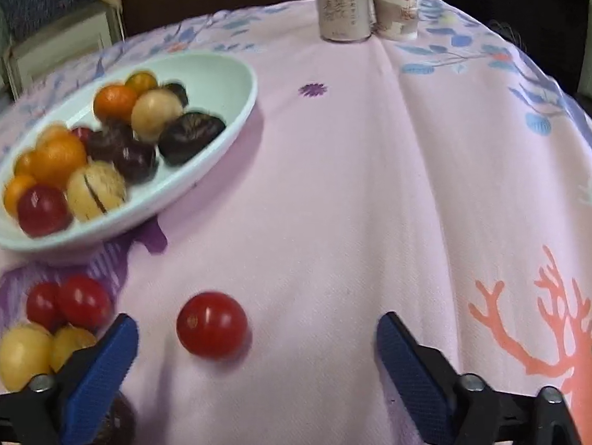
(1) Suppose the picture is spun 180°: on which side of the paper cup does the dark fruit located at (110, 433) land, right or left?
Solution: Right.
(2) To make 'the paper cup is ___ the camera than the dark fruit located at (110, 433)' false, which would you put in the blank, farther from or closer to?
Solution: Closer to.
(3) Scanning the picture left to right like English text, which would you reach first, the dark fruit located at (110, 433) or the paper cup?
Solution: The dark fruit.
(4) Moving your eyes downward from the top of the picture, which do you hit first: the dark fruit located at (110, 433) or the paper cup?
Solution: The paper cup.
